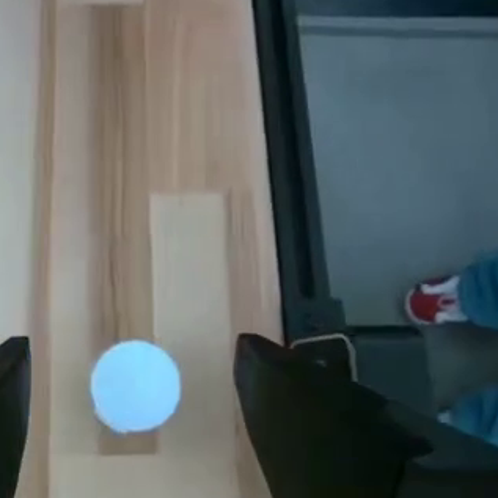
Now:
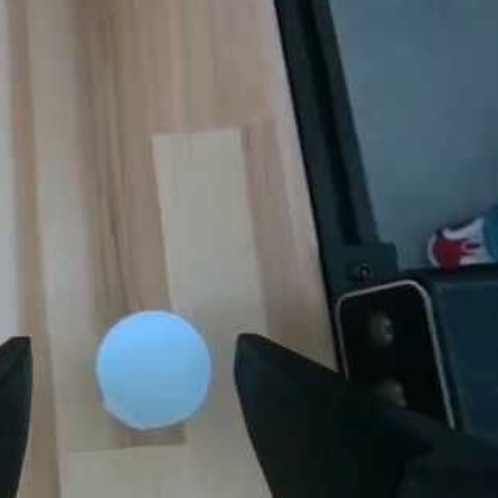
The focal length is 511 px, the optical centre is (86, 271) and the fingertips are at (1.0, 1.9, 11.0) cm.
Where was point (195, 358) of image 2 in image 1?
[169, 382]
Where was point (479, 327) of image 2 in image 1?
[388, 376]
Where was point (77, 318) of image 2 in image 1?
[76, 340]
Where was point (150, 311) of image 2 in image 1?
[137, 341]
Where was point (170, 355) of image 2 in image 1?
[151, 377]
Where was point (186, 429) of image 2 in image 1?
[159, 441]
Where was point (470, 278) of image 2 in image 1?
[384, 337]
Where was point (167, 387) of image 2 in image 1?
[145, 401]
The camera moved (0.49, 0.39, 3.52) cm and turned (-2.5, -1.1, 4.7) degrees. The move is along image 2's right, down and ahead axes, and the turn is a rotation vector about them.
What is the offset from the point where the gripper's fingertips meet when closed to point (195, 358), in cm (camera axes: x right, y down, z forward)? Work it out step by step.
Same point in image 1: (169, 382)
Lens distortion: small
Without the rotation = (169, 382) rotated by (2.5, 1.1, -4.7) degrees = (186, 352)
Disparity in x = 186 - 195 = -9 px, too small to triangulate
Depth by eye ≈ 11.5 cm
Right of the camera = (x - centre x) * depth / focal length = (195 - 86) * 11.5 / 511 = 2.5 cm
Down from the camera = (y - centre y) * depth / focal length = (358 - 271) * 11.5 / 511 = 2.0 cm
Offset = (right, down, depth) - fingertips = (2.5, 2.0, 11.5) - (1.0, 1.9, 11.0) = (1.5, 0.1, 0.5) cm
Would closing now pinch that exact spot? yes
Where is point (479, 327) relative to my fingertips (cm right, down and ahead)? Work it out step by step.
Same point in image 1: (388, 376)
Lens distortion: small
Without the rotation = (388, 376) rotated by (2.5, 1.1, -4.7) degrees = (406, 329)
Disparity in x = 406 - 479 = -73 px
Pixels from centre = 406 - 86 = 320 px
Depth = (focal length * move right - pixels from centre * move ahead) / disparity = (511 * 0.49 - 320 * 3.52) / (-73) = (250.39 - 1126.4) / (-73) = -876.01 / (-73) = 12.0 cm
Right of the camera ≈ 9.4 cm
Down from the camera ≈ 1.4 cm
Offset = (right, down, depth) - fingertips = (9.4, 1.4, 12.0) - (1.0, 1.9, 11.0) = (8.4, -0.5, 1.0) cm
Would closing now pinch that exact spot? no
